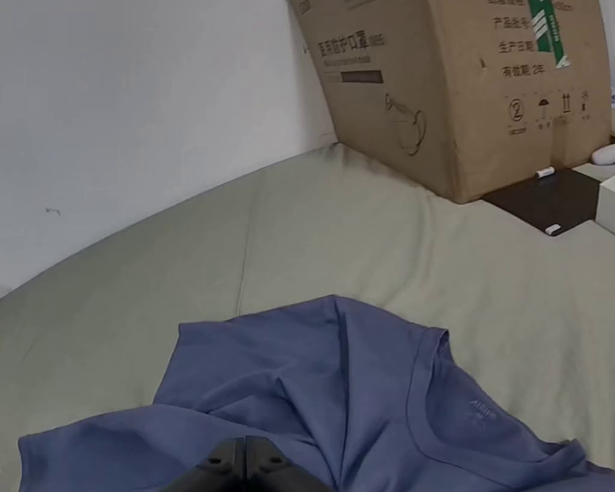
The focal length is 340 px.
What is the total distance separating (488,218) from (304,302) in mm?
328

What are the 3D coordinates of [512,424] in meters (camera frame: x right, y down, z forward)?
(0.169, 0.129, 0.217)

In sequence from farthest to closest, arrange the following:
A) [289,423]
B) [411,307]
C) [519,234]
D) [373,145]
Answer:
[373,145] > [519,234] > [411,307] > [289,423]

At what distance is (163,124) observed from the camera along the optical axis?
90.7 cm

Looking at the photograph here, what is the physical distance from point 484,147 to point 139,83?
2.845 ft

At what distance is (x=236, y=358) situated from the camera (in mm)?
359

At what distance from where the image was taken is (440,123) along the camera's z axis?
536mm

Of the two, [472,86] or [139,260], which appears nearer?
[472,86]

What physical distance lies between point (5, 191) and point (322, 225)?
1000 mm

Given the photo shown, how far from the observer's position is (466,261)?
42.8 centimetres

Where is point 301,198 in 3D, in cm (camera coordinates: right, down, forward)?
(-1.2, -10.3, 73.6)

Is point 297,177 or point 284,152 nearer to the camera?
point 297,177

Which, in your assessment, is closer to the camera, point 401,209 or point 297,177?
point 401,209

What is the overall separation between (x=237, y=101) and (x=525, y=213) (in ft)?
2.626

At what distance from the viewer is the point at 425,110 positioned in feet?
1.831

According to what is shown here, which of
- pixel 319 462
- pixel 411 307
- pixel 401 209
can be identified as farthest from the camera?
pixel 401 209

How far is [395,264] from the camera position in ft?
1.510

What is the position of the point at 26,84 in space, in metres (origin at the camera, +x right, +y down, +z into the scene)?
(-0.774, -0.522, 0.701)

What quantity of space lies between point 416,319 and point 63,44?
1.084 meters

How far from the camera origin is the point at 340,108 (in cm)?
93.2

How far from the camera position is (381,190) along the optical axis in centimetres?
67.3

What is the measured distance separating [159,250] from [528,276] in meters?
0.697

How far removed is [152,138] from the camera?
91.2cm
